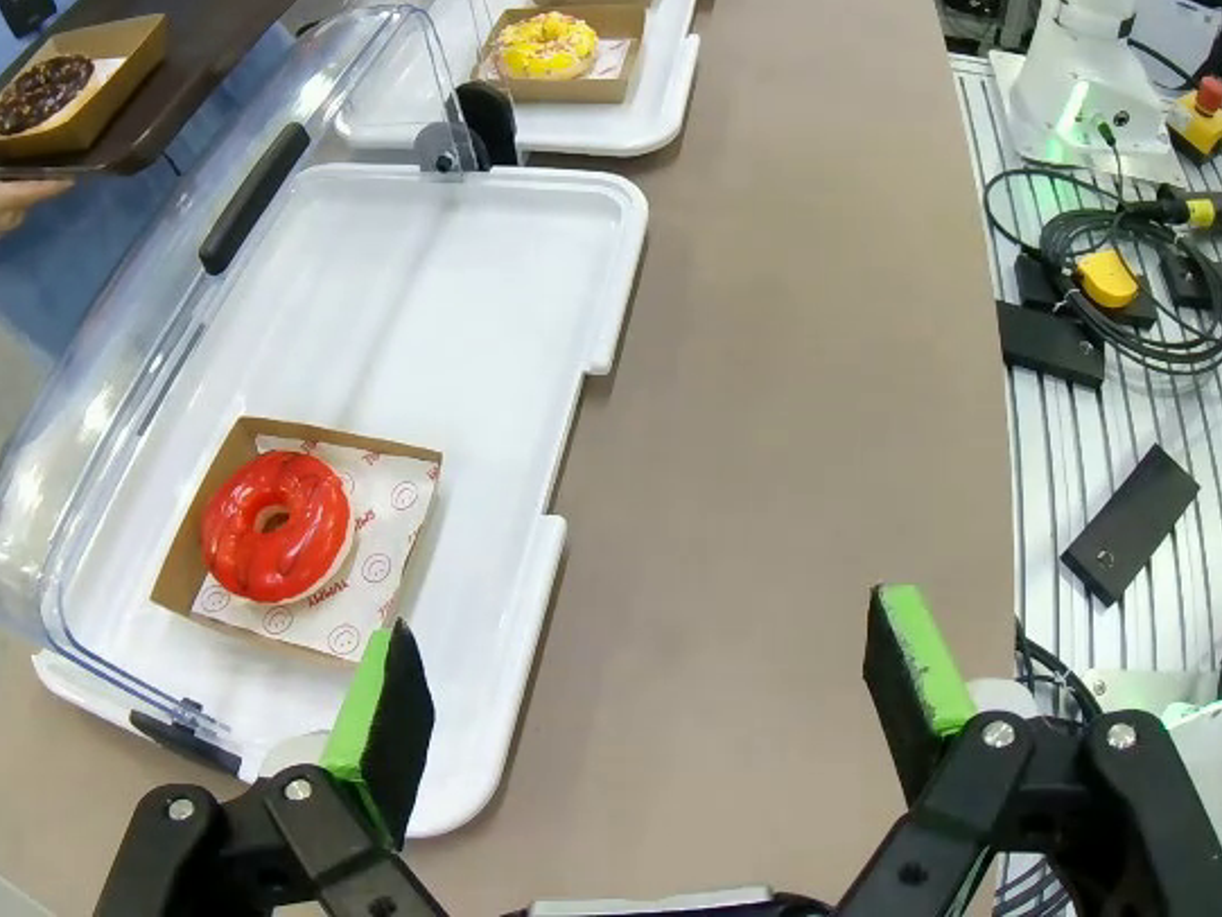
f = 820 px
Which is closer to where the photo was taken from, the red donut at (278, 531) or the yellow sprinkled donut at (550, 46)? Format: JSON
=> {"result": "red donut"}
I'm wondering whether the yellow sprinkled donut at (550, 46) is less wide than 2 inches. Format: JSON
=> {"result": false}
